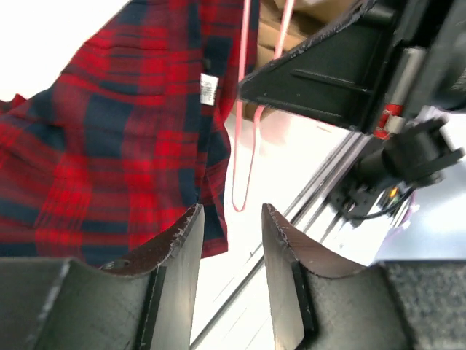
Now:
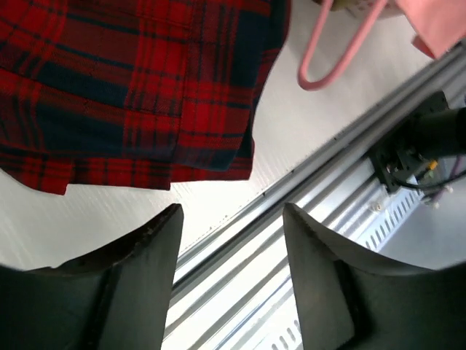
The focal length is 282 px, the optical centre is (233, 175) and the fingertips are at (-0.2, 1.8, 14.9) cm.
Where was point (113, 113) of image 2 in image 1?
[121, 238]
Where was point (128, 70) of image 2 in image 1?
[127, 211]
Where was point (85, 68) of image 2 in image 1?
[104, 217]
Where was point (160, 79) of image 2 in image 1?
[145, 213]
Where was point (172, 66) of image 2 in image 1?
[149, 204]
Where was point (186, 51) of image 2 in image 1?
[155, 194]
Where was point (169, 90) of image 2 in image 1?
[150, 218]
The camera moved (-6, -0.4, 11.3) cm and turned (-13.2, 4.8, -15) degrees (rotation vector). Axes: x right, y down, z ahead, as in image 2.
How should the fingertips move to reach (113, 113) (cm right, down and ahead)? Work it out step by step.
Same point in image 1: (121, 238)
Lens distortion: too large to triangulate
Depth: about 17.8 cm
Right of the camera = (x - centre x) * depth / focal length = (113 - 233) * 17.8 / 282 = -7.6 cm
Down from the camera = (y - centre y) * depth / focal length = (113 - 175) * 17.8 / 282 = -3.9 cm
From the fingertips = (right, down, depth) - fingertips = (-7.6, -3.9, 17.8) - (-0.2, 1.8, 14.9) = (-7.4, -5.7, 2.9) cm
Would the fingertips close on that exact spot? no
